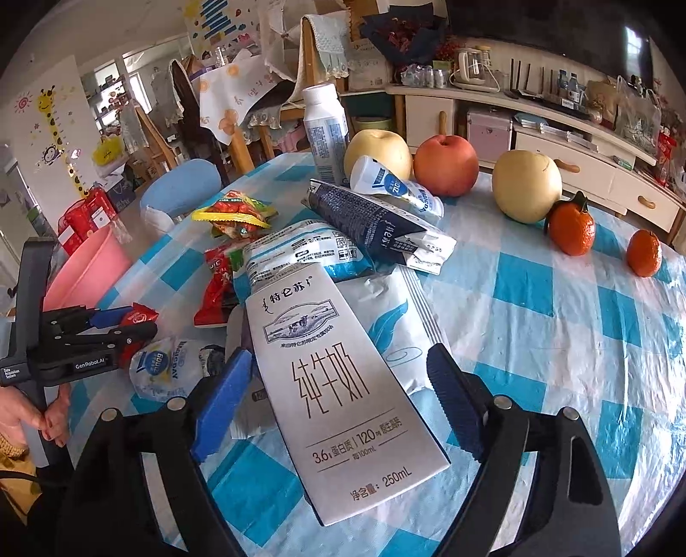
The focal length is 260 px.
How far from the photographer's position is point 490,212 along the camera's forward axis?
0.793ft

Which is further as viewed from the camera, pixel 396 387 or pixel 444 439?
pixel 444 439

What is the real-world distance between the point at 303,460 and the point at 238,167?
1.505m

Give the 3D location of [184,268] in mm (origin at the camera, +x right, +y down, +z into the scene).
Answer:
(-180, -13, 269)

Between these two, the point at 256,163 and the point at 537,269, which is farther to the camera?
the point at 256,163

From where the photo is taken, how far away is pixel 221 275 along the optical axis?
20.8cm

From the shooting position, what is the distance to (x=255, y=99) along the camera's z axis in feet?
3.541

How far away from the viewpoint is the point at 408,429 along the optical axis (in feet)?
0.275

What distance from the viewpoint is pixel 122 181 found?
6.772ft

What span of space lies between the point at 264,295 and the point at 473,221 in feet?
0.692

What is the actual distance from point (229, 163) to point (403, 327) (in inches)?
63.78

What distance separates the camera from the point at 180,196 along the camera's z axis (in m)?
0.597

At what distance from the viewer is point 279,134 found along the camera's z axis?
1.458 meters

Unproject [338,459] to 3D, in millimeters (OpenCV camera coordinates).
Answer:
(0, 66, 79)

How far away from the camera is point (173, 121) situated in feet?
3.530

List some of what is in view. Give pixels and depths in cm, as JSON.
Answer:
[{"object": "white bottle", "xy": [326, 133], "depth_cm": 27.1}, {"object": "flattened white milk carton", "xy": [338, 393], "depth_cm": 9.8}, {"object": "red packet", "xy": [139, 317], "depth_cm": 20.1}, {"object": "light blue pack", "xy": [300, 253], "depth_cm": 17.9}, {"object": "dark blue carton", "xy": [373, 222], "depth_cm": 17.0}]

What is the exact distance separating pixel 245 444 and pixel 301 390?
0.259 ft

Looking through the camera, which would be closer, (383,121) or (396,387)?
(396,387)
